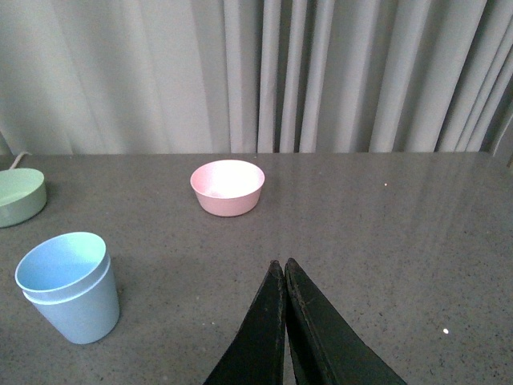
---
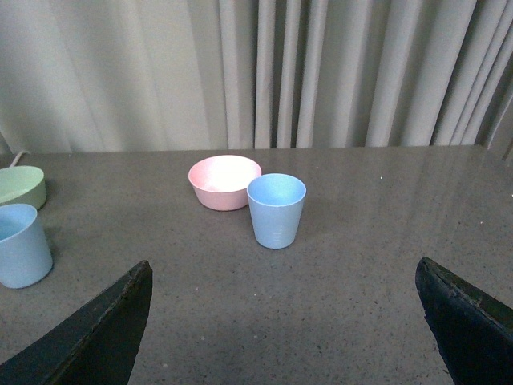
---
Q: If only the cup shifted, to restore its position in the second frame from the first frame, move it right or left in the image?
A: Right.
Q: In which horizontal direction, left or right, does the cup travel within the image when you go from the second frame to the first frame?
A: Left.
